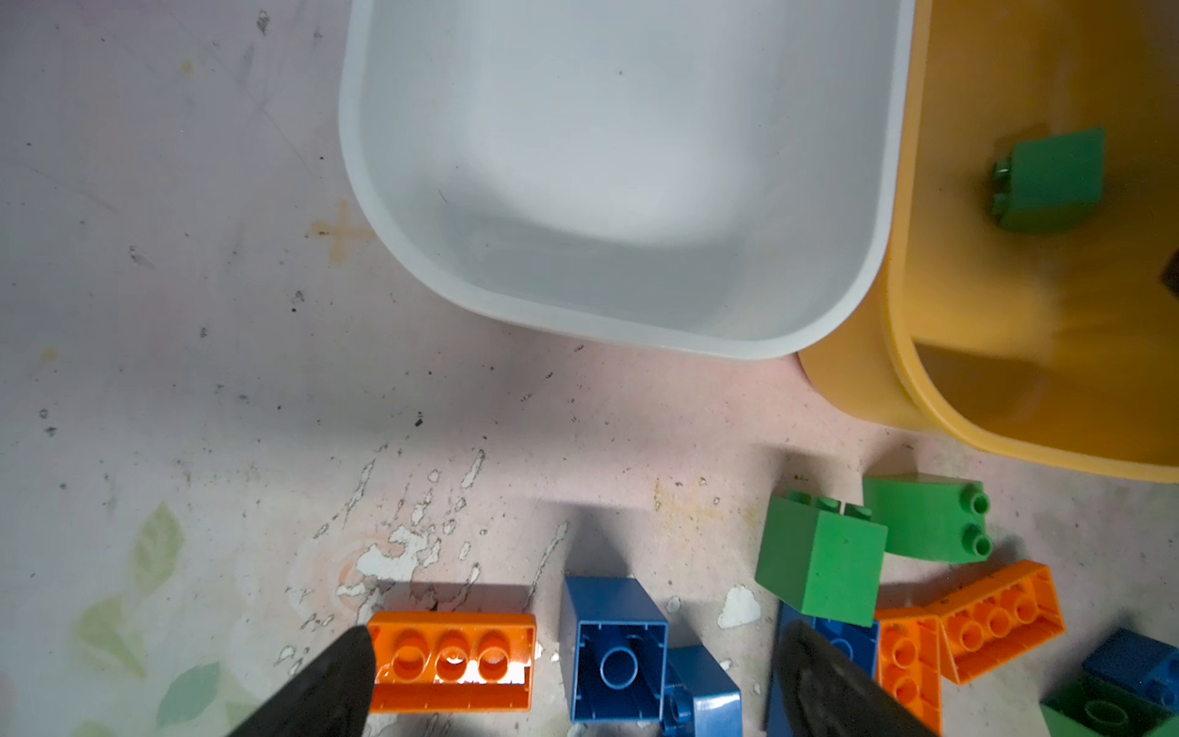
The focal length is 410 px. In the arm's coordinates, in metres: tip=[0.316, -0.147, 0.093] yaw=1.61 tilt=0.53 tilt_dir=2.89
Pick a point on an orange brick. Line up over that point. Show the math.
Orange brick: at (452, 661)
Going straight down, the gripper lands at: (540, 532)
Gap right in the image ≈ -0.036 m
Gap up in the image ≈ -0.043 m
Image right, in the arm's axes = (cos(yaw), sin(yaw)) = (cos(1.61), sin(1.61)) = (-0.039, 0.999)
Image up, in the arm's axes = (-sin(yaw), cos(yaw)) = (-0.999, -0.039)
Move = gap right × image right + gap up × image up = -0.036 × (-0.039, 0.999) + (-0.043) × (-0.999, -0.039) = (0.044, -0.034) m
New position = tip + move = (0.316, -0.147) + (0.044, -0.034) = (0.360, -0.181) m
Length of the move = √(0.044² + (-0.034)²) = 0.056 m
Lined up before moving (within 0.02 m)? 0.056 ≥ 0.02, so no
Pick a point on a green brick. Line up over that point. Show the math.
Green brick: at (931, 510)
Going straight down, the gripper lands at: (540, 532)
Gap right in the image ≈ 0.164 m
Gap up in the image ≈ 0.008 m
Image right, in the arm's axes = (cos(yaw), sin(yaw)) = (cos(1.61), sin(1.61)) = (-0.039, 0.999)
Image up, in the arm's axes = (-sin(yaw), cos(yaw)) = (-0.999, -0.039)
Move = gap right × image right + gap up × image up = 0.164 × (-0.039, 0.999) + 0.008 × (-0.999, -0.039) = (-0.014, 0.164) m
New position = tip + move = (0.316, -0.147) + (-0.014, 0.164) = (0.302, 0.017) m
Length of the move = √((-0.014)² + 0.164²) = 0.165 m
Lined up before moving (within 0.02 m)? 0.165 ≥ 0.02, so no
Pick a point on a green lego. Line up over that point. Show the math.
Green lego: at (820, 561)
Going straight down, the gripper lands at: (540, 532)
Gap right in the image ≈ 0.106 m
Gap up in the image ≈ -0.007 m
Image right, in the arm's axes = (cos(yaw), sin(yaw)) = (cos(1.61), sin(1.61)) = (-0.039, 0.999)
Image up, in the arm's axes = (-sin(yaw), cos(yaw)) = (-0.999, -0.039)
Move = gap right × image right + gap up × image up = 0.106 × (-0.039, 0.999) + (-0.007) × (-0.999, -0.039) = (0.003, 0.106) m
New position = tip + move = (0.316, -0.147) + (0.003, 0.106) = (0.319, -0.041) m
Length of the move = √(0.003² + 0.106²) = 0.106 m
Lined up before moving (within 0.02 m)? 0.106 ≥ 0.02, so no
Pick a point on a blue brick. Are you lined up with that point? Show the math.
Blue brick: at (611, 620)
Going straight down, the gripper lands at: (540, 532)
Gap right in the image ≈ 0.021 m
Gap up in the image ≈ -0.020 m
Image right, in the arm's axes = (cos(yaw), sin(yaw)) = (cos(1.61), sin(1.61)) = (-0.039, 0.999)
Image up, in the arm's axes = (-sin(yaw), cos(yaw)) = (-0.999, -0.039)
Move = gap right × image right + gap up × image up = 0.021 × (-0.039, 0.999) + (-0.020) × (-0.999, -0.039) = (0.019, 0.022) m
New position = tip + move = (0.316, -0.147) + (0.019, 0.022) = (0.335, -0.125) m
Length of the move = √(0.019² + 0.022²) = 0.029 m
Lined up (within 0.02 m)? 0.029 ≥ 0.02, so no
